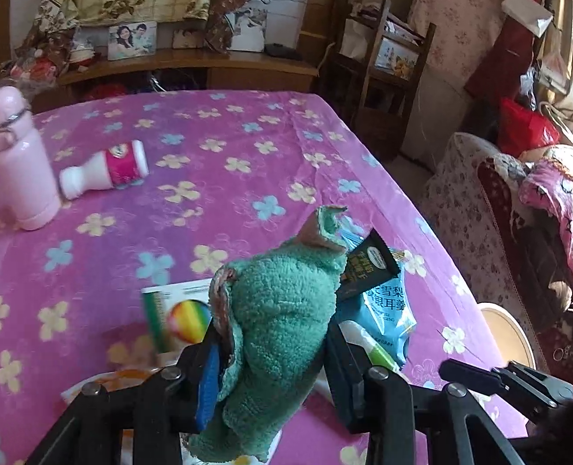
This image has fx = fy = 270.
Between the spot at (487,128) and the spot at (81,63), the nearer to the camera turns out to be the spot at (81,63).
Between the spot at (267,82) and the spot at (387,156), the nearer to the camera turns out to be the spot at (267,82).
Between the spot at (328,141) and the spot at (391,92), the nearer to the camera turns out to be the spot at (328,141).
